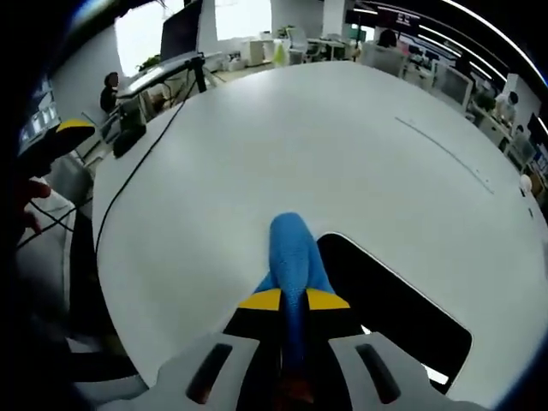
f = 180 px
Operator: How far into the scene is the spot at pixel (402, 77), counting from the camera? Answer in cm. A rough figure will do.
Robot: 130 cm
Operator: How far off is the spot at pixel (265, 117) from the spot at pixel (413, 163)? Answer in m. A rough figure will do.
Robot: 0.25 m
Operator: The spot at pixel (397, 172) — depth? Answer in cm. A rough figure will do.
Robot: 20 cm
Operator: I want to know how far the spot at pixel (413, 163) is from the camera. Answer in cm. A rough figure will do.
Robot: 22 cm
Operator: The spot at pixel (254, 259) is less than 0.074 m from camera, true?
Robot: no
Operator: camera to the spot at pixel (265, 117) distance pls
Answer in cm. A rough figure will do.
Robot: 28 cm
